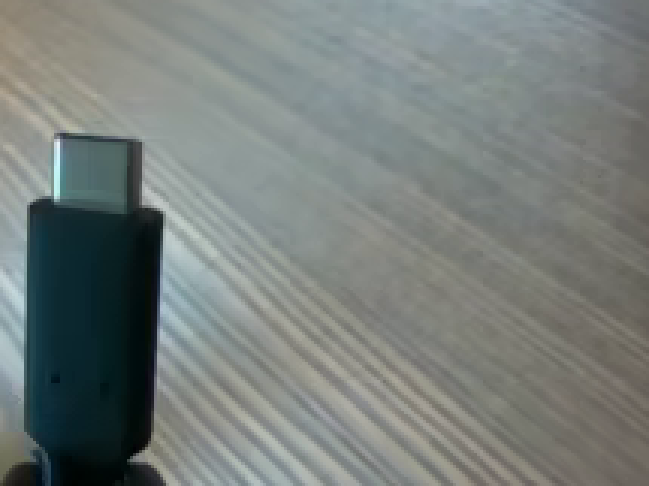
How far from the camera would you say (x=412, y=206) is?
0.31 meters

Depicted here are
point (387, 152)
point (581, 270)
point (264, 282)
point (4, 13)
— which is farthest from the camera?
point (4, 13)

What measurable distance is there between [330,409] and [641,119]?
12.6 cm

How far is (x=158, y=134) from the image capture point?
1.162 ft

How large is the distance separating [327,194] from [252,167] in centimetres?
3.0

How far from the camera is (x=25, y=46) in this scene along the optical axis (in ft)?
1.27

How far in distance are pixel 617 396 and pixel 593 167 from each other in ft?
0.20

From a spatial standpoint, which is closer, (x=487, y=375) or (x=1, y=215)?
(x=487, y=375)

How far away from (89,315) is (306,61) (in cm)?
24.3

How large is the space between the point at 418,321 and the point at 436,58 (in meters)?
0.08

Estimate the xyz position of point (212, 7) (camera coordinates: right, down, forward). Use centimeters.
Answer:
(-3.9, -8.2, 34.0)

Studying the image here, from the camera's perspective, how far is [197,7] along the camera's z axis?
343 mm

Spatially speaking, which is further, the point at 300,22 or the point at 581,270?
the point at 300,22

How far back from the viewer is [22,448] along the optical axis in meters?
0.40

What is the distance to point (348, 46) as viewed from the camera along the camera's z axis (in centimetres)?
31.4

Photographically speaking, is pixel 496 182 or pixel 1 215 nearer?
pixel 496 182

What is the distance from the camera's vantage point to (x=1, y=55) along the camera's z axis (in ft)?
1.30

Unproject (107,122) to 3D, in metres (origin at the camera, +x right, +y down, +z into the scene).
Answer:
(-0.083, -0.046, 0.367)

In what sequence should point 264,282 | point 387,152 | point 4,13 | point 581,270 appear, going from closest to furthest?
1. point 581,270
2. point 387,152
3. point 264,282
4. point 4,13

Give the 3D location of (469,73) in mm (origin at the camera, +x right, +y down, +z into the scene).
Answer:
(40, -49, 295)

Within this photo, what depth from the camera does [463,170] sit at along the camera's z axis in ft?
0.98

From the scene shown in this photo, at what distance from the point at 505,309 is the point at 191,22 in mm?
144

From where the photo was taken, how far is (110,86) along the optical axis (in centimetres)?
36.5
